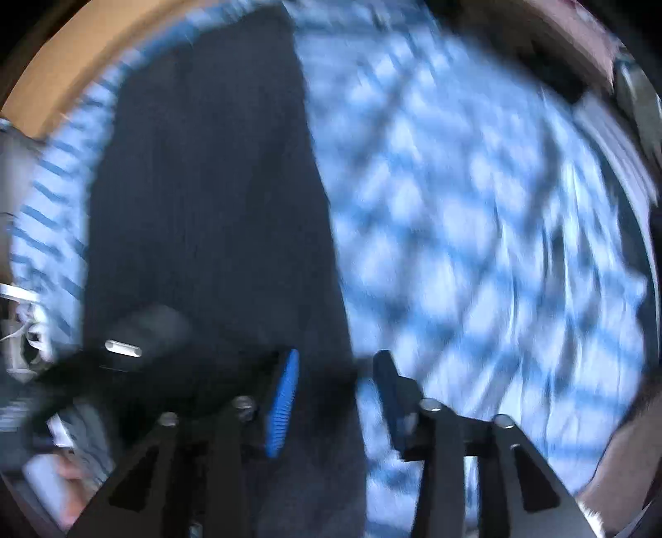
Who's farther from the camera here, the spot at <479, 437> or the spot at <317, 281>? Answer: The spot at <317, 281> is farther.
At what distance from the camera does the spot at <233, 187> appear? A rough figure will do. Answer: Close to 0.13 m.
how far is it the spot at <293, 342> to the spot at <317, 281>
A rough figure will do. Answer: Estimated: 0.03 m.
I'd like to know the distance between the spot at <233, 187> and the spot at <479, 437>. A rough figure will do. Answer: roughly 0.16 m
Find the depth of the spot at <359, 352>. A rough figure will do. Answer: About 0.12 m.
